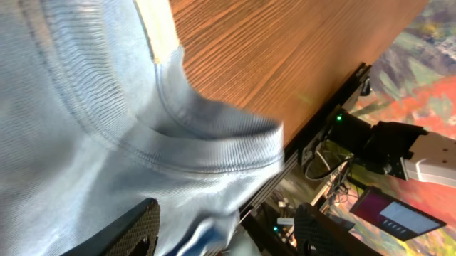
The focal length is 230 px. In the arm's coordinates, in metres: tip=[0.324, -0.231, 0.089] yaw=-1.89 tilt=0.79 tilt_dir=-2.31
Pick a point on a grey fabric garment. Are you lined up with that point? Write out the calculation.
Grey fabric garment: at (116, 139)
Spot straight below the gripper: (133, 113)
Offset right in the image ~ -0.015 m
Offset up in the image ~ -0.012 m
Image right, in the arm's axes = (cos(yaw), sin(yaw)) = (cos(-1.89), sin(-1.89)) = (-0.314, -0.949)
Image up, in the arm's axes = (-sin(yaw), cos(yaw)) = (0.949, -0.314)
Move = offset right * image right + offset up * image up = -0.015 * (-0.314, -0.949) + (-0.012) * (0.949, -0.314) = (-0.007, 0.018) m
Goal = tip + move = (0.324, -0.231) + (-0.007, 0.018) = (0.317, -0.213) m
Length of the move = sqrt((-0.007)**2 + 0.018**2) = 0.019 m
Lined up (within 0.02 m)? 0.019 < 0.02, so yes
